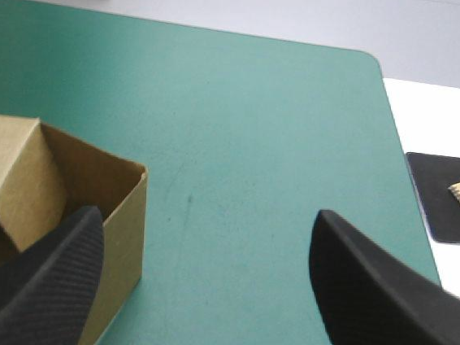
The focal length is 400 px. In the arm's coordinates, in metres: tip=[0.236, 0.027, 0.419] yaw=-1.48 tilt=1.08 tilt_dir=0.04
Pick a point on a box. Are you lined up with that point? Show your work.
Box: pixel (19, 174)
Spot straight below the gripper: below the picture
Offset right in the picture ≈ -0.128 m
Offset up in the picture ≈ 0.122 m
Picture right, in the arm's axes = (cos(yaw), sin(yaw)) = (cos(-1.48), sin(-1.48)) = (0.091, -0.996)
Picture up, in the arm's axes = (-sin(yaw), cos(yaw)) = (0.996, 0.091)
Move = offset right × picture right + offset up × picture up = -0.128 × (0.091, -0.996) + 0.122 × (0.996, 0.091) = (0.110, 0.139) m
Goal = tip + move = (0.236, 0.027) + (0.110, 0.139) = (0.346, 0.166) m
Distance to move = √(0.110² + 0.139²) = 0.177 m
Lined up (within 0.02 m)? 0.177 ≥ 0.02, so no
